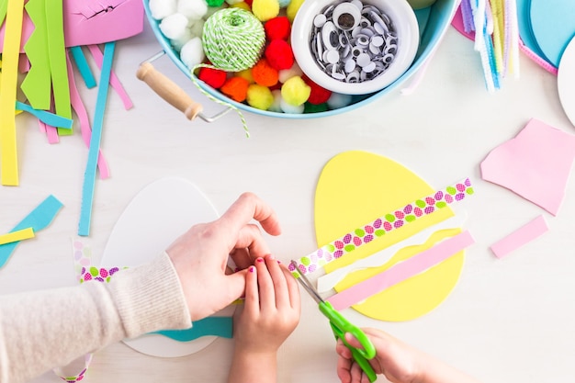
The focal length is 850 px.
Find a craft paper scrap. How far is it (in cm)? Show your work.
Pixel: (95, 142)
Edges: (82, 234), (109, 43)
Apparent span = √((109 − 82)² + (234 − 43)²) = 193 px
Real span ≈ 21.4 cm
Depth = focal length × real span ÷ apparent span = 850 × 21.4 ÷ 193 = 94.2 cm
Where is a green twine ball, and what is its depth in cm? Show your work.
Pixel: (233, 39)
Edges: (221, 9), (244, 69)
Apparent span = √((244 − 221)² + (69 − 9)²) = 64 px
Real span ≈ 6.5 cm
Depth = focal length × real span ÷ apparent span = 850 × 6.5 ÷ 64 = 86.3 cm
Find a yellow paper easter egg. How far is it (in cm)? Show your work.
Pixel: (373, 200)
Edges: (340, 154), (426, 312)
Apparent span = √((426 − 340)² + (312 − 154)²) = 180 px
Real span ≈ 19.8 cm
Depth = focal length × real span ÷ apparent span = 850 × 19.8 ÷ 180 = 93.5 cm
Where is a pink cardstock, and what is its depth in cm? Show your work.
Pixel: (402, 270)
Edges: (332, 305), (472, 237)
Apparent span = √((472 − 332)² + (305 − 237)²) = 156 px
Real span ≈ 16.9 cm
Depth = focal length × real span ÷ apparent span = 850 × 16.9 ÷ 156 = 92.1 cm
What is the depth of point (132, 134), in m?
0.942
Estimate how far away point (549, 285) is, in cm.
92.3
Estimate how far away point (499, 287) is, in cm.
92.3
